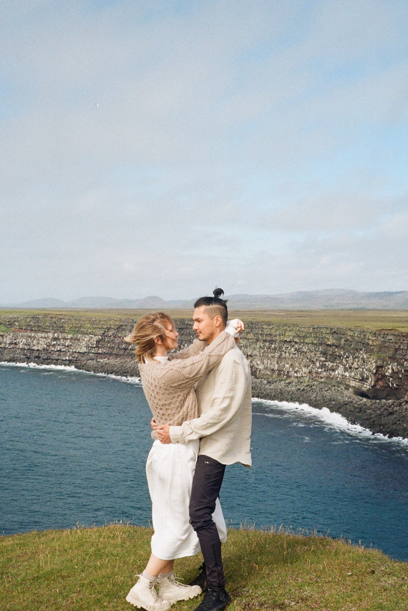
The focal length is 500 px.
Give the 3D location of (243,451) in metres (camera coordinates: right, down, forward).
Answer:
(0.56, 2.13, 7.21)

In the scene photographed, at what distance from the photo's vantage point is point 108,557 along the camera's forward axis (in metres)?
10.4

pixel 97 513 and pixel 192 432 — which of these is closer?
pixel 192 432

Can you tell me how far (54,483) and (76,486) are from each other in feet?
5.66

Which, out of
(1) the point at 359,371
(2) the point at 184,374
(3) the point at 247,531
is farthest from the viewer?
(1) the point at 359,371

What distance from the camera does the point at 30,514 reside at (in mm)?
27988

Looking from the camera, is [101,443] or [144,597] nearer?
[144,597]

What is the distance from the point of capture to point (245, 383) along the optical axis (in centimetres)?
689

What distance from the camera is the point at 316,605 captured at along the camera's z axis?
7250 millimetres

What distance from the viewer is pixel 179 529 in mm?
7098

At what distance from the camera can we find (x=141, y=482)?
34.7 metres

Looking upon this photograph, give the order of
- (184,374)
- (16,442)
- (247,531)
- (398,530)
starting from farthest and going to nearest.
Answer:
(16,442) > (398,530) > (247,531) > (184,374)

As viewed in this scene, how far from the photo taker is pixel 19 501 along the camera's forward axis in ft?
98.7

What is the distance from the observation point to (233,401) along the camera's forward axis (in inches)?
269

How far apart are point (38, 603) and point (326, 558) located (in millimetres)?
5208

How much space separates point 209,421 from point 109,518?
77.2 ft

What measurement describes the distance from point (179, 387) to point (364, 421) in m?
51.5

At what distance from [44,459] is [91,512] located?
41.8 ft

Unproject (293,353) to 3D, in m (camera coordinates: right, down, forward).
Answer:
(13.81, 7.57, 77.86)

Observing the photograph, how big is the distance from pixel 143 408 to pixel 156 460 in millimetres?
54648

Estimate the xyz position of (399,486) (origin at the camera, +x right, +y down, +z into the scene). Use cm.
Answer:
(1380, 1281, 3555)

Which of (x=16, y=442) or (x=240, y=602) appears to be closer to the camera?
(x=240, y=602)

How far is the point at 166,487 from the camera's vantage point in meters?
7.12
